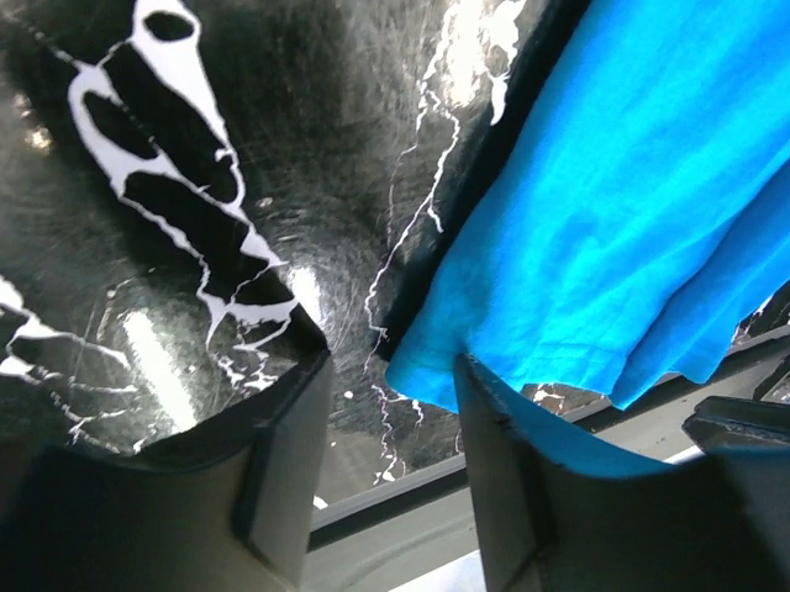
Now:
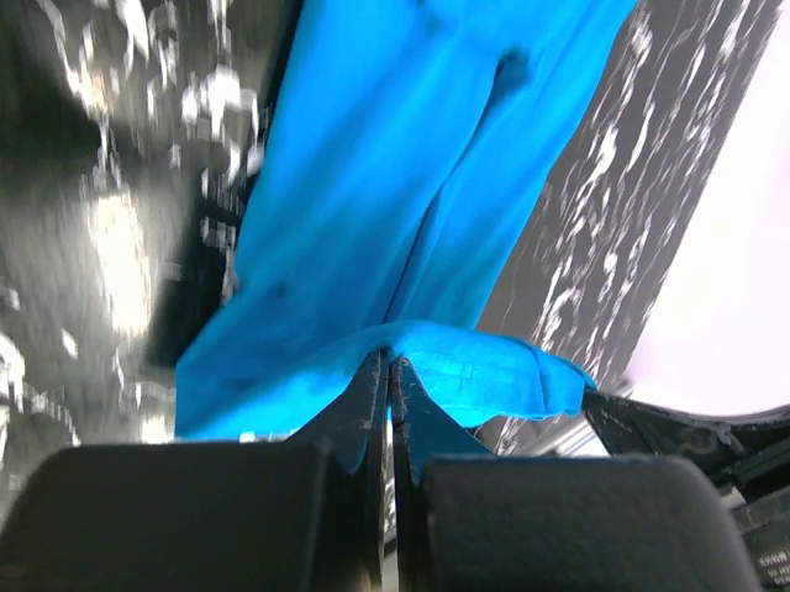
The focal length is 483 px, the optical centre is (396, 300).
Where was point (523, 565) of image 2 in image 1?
on the gripper
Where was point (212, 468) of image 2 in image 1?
on the gripper
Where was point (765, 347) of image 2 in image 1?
out of view
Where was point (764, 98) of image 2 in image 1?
out of view
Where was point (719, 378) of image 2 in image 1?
out of view
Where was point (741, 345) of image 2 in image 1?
out of view
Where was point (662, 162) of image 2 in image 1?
out of view
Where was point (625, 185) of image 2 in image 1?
out of view
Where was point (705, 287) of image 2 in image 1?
out of view
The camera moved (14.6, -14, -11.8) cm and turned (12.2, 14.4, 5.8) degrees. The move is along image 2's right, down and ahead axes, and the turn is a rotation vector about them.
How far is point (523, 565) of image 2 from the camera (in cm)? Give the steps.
Match in image 1: it moves with the camera, so can't triangulate
Depth by eye ~ 2.9 cm
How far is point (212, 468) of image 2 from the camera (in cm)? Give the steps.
Match in image 1: it moves with the camera, so can't triangulate
Depth by eye ~ 3.3 cm
